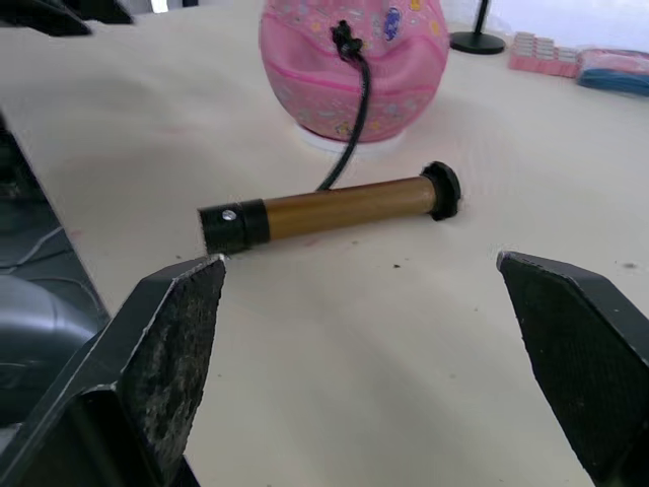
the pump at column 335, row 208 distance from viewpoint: 0.282 meters.
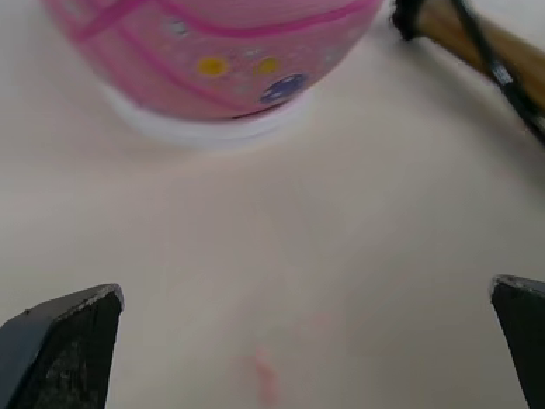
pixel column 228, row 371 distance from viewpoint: 0.178 meters.
